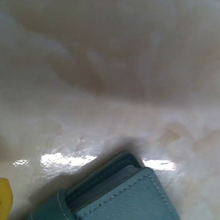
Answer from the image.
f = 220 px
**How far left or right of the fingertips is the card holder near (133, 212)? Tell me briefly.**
That's 0.007 meters right.

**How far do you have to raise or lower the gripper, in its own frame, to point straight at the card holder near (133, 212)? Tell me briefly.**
Moving 0.028 meters down aligns it.

